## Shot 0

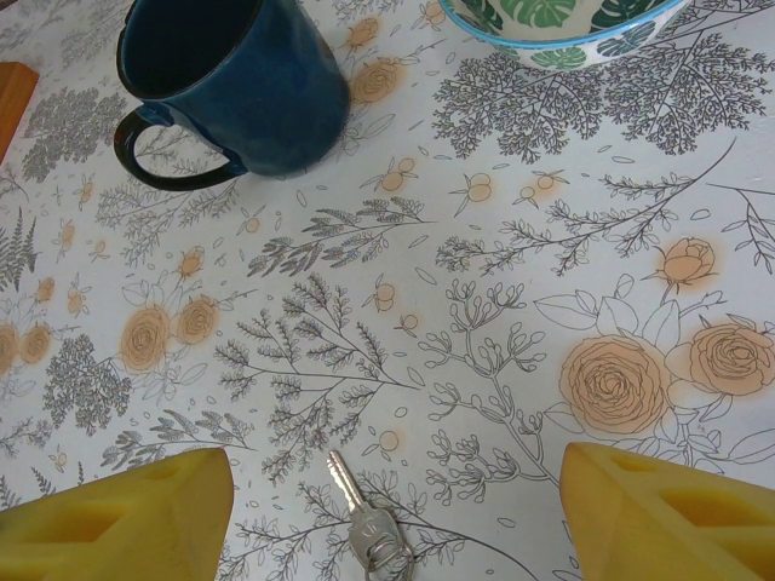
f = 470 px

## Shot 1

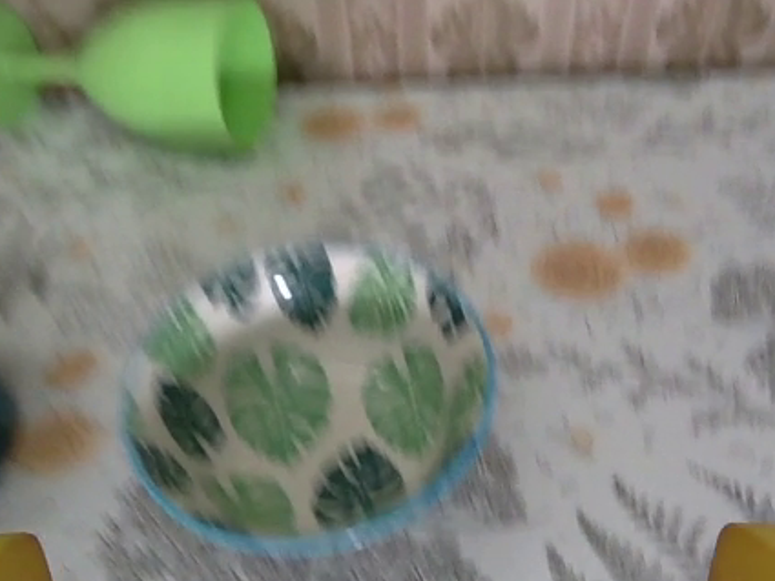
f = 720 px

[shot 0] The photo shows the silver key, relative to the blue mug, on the right.
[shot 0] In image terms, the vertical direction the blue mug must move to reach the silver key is down.
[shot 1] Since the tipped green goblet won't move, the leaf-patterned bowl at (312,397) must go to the left in the image to meet it.
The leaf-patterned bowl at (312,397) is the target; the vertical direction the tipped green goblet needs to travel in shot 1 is down.
